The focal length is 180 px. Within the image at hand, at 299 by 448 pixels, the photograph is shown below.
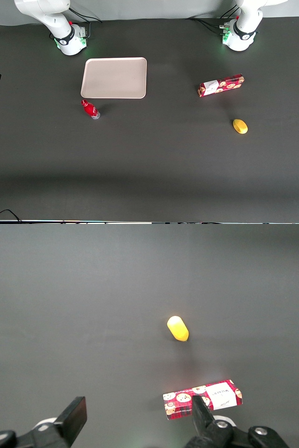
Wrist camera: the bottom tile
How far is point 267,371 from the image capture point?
612 mm

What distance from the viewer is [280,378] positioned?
2.027ft

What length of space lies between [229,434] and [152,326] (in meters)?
0.497

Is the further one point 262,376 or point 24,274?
point 262,376

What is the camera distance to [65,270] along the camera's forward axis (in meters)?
0.540

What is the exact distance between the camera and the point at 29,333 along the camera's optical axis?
0.582 m

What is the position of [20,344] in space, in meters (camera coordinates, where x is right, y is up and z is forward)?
(-0.425, -0.020, 0.588)

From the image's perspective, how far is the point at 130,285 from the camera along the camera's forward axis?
0.549m

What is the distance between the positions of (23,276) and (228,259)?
61.9cm

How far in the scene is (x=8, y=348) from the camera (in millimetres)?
589

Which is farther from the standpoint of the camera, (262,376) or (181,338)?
(262,376)

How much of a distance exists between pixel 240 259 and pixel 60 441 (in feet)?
2.021

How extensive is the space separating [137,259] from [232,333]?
375 mm

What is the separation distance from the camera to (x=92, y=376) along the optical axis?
0.618 metres

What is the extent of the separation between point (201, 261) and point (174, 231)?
0.377 ft

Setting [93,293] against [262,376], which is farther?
[262,376]

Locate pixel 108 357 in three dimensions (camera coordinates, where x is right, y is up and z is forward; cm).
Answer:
(-14.0, -6.4, 60.2)

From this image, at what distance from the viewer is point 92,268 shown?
53.8 centimetres

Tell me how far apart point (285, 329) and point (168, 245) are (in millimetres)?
461

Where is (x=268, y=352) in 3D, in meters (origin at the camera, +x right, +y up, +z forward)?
(0.393, -0.047, 0.599)

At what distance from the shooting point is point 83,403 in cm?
13.5
